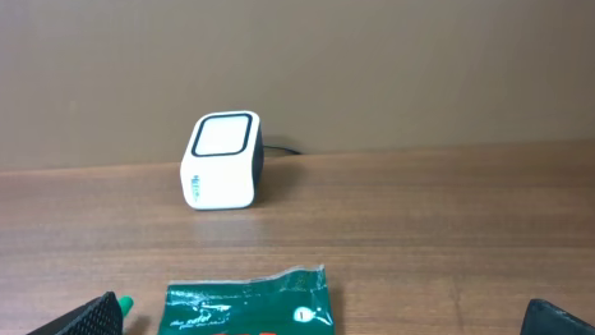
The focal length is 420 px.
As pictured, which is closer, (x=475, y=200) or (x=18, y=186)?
(x=475, y=200)

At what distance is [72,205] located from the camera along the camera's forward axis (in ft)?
1.931

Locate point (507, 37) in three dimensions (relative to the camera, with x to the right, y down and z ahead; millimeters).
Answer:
(281, -173, 533)

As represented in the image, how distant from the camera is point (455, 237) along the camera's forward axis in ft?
1.351

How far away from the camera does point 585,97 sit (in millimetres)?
552

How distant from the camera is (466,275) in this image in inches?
14.18

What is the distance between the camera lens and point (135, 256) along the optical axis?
0.455 meters

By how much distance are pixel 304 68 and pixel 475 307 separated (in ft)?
1.279

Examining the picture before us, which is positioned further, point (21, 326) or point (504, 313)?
point (21, 326)

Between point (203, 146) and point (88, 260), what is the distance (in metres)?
0.182

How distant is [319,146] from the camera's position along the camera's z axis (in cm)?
64.1

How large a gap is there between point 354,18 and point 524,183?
30.3cm

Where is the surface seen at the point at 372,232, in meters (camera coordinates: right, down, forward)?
(0.081, 0.069, 0.440)

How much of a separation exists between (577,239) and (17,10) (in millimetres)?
766

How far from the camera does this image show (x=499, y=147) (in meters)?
0.587

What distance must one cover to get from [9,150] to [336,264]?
0.624m

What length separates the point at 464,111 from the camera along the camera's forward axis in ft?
1.921

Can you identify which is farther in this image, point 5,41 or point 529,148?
point 5,41

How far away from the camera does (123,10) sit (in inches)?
23.18

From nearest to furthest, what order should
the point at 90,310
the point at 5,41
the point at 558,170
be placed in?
the point at 90,310
the point at 558,170
the point at 5,41

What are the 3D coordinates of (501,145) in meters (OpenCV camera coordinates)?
(0.303, -0.033, 0.596)

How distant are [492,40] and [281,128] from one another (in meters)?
0.321

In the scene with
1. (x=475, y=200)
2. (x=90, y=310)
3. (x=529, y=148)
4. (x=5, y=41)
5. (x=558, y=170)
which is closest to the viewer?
(x=90, y=310)
